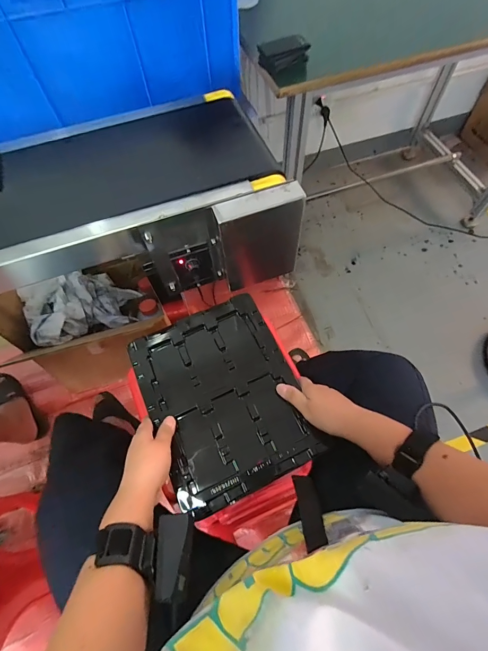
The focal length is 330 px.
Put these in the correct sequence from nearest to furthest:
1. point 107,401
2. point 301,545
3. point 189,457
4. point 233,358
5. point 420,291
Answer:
point 301,545 → point 189,457 → point 233,358 → point 107,401 → point 420,291

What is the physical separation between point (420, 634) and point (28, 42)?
0.835 metres

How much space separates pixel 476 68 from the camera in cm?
129.1

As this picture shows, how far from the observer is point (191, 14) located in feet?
1.829

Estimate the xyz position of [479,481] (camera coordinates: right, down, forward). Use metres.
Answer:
(0.232, 0.154, 0.322)

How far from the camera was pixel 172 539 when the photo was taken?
0.321 metres

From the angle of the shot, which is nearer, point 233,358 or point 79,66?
point 233,358

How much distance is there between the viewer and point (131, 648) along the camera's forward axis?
25.8cm

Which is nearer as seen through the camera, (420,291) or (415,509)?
(415,509)

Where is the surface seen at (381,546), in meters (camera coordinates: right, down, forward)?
(0.087, 0.140, 0.207)

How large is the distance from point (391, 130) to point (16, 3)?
4.771 ft

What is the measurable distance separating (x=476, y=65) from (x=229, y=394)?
1.658 m

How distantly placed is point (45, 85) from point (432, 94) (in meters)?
1.396

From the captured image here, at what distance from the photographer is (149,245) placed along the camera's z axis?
46.0cm

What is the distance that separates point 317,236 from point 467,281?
60.7cm

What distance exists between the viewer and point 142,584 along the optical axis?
0.298 metres

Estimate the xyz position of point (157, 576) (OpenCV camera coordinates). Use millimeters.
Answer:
(-80, 232, 301)

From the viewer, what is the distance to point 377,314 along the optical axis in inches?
48.05

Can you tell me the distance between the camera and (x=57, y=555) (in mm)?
436

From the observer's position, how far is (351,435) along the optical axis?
40.9 centimetres

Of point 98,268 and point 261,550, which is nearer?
point 261,550

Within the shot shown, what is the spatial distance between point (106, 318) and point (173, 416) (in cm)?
51.4

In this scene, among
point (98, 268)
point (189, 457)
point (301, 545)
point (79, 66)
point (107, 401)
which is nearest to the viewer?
point (301, 545)
